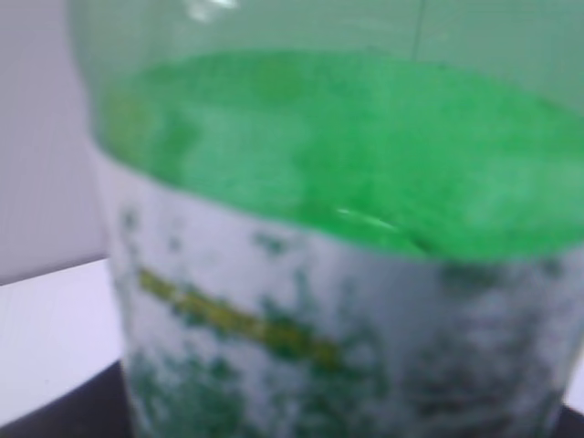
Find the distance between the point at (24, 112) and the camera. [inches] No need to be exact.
About 9 in
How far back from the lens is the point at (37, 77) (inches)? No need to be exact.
About 9 in
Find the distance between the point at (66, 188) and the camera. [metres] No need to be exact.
About 0.27 m
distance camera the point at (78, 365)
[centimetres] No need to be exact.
About 21 cm
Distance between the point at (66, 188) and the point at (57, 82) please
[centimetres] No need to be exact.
About 6 cm
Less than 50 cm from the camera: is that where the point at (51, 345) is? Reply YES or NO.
YES
